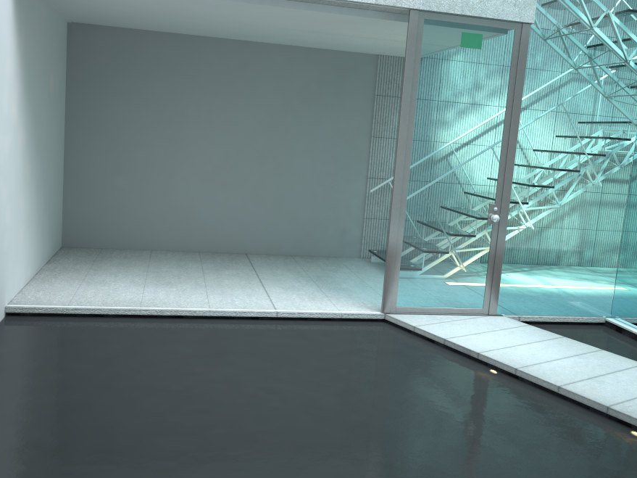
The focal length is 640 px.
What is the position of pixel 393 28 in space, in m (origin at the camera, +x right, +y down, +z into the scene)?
(0.55, -1.54, 4.68)

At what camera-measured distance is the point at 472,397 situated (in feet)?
10.8

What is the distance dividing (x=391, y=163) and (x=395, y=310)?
226cm

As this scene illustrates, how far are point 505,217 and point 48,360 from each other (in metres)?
3.09

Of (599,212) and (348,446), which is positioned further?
(599,212)

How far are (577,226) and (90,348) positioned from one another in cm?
342

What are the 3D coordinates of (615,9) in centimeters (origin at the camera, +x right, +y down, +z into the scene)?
(207, -160, 447)

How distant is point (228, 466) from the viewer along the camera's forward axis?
2420 mm

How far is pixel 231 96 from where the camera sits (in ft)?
19.5

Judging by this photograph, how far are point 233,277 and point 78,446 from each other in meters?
2.78

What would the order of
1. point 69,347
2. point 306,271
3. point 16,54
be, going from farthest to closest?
point 306,271 → point 16,54 → point 69,347

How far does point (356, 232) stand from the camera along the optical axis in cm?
643

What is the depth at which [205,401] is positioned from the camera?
2962 millimetres

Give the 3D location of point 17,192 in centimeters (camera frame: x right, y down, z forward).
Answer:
(-193, -30, 407)

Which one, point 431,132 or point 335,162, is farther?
point 335,162

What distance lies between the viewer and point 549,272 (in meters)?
4.71

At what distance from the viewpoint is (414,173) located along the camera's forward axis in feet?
14.3

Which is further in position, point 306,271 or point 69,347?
point 306,271

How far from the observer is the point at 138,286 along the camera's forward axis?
468cm

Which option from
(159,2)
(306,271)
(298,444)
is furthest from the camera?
(306,271)

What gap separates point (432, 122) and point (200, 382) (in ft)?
7.62

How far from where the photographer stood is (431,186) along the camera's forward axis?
4410mm

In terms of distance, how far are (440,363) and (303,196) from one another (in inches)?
113
